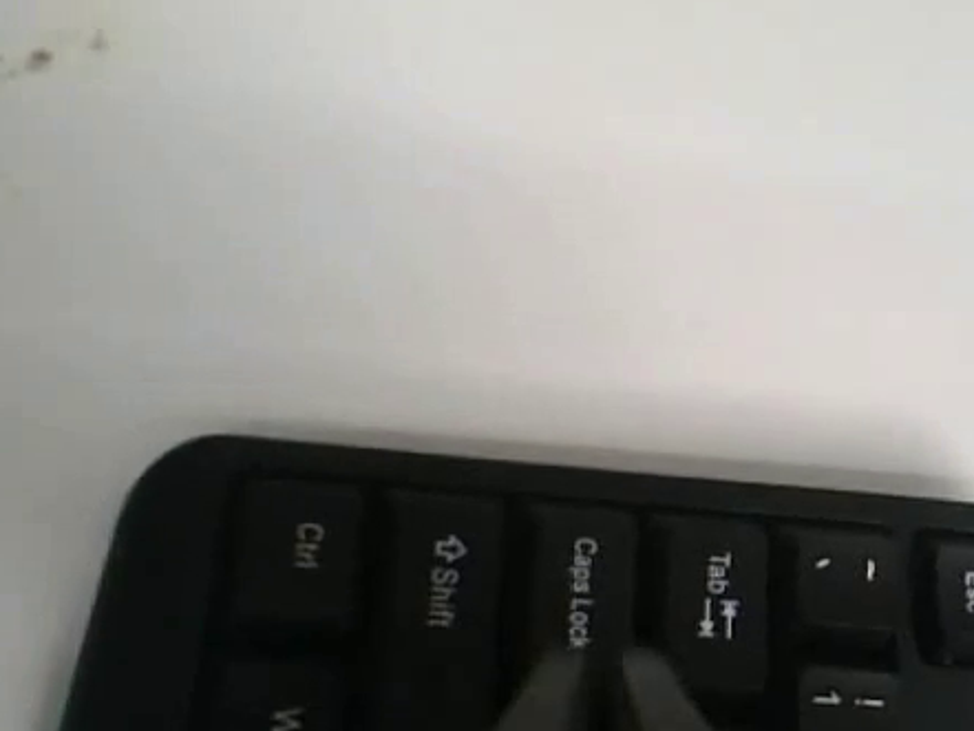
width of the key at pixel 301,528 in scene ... 1.6 centimeters.
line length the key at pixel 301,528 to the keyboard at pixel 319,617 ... 1.2 centimeters.
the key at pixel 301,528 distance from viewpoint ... 14.6 centimeters.
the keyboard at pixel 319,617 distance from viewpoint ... 14.2 centimeters.
